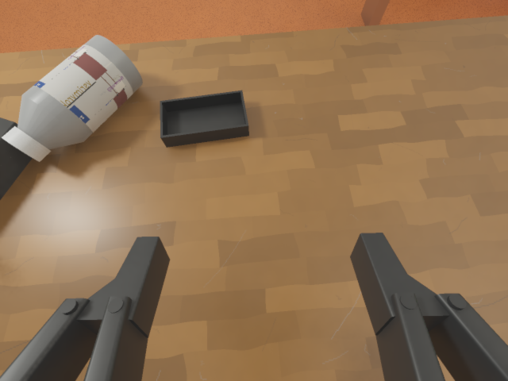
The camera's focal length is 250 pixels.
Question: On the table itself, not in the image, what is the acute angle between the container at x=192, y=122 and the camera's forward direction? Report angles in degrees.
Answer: 83

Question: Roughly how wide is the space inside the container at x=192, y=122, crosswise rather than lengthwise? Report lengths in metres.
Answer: 0.039

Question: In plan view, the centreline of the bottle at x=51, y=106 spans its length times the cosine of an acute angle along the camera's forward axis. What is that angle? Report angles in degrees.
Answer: 34

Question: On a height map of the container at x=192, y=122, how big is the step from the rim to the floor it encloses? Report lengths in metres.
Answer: 0.014

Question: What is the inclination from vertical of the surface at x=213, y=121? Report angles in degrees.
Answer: 90

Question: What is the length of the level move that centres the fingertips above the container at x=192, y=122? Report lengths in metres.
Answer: 0.151

